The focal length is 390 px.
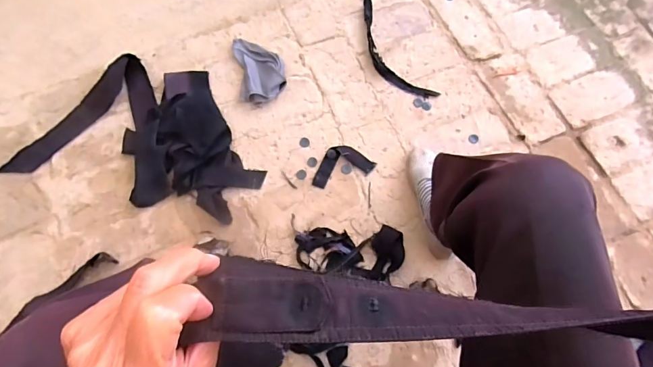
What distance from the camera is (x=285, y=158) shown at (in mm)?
846

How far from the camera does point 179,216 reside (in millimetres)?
818

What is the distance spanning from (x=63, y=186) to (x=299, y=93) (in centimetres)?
53.4

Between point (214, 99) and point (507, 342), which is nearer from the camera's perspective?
point (507, 342)

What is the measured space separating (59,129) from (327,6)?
684mm

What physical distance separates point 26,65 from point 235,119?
533 millimetres

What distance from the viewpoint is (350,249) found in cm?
77.7

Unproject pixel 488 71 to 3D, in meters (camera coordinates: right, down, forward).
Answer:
(0.388, -0.268, 0.902)

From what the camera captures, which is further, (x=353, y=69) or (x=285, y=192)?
(x=353, y=69)

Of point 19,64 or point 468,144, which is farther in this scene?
point 19,64

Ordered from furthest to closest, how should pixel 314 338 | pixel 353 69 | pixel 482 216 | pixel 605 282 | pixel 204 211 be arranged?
pixel 353 69, pixel 204 211, pixel 482 216, pixel 605 282, pixel 314 338

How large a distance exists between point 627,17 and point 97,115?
131.8cm

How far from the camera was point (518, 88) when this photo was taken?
2.900 ft

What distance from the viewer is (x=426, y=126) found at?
863 mm

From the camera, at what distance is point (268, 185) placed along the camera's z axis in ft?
2.729

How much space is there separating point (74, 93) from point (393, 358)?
2.938ft

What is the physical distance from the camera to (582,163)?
825 millimetres

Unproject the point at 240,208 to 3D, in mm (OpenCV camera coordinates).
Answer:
(-176, 51, 818)

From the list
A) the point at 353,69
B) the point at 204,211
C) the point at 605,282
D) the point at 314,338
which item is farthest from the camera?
the point at 353,69

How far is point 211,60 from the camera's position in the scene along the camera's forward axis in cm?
93.3

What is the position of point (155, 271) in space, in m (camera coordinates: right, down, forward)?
(-0.085, 0.044, 0.202)

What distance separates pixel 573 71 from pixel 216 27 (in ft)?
2.879

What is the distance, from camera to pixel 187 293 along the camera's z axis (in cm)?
19.7
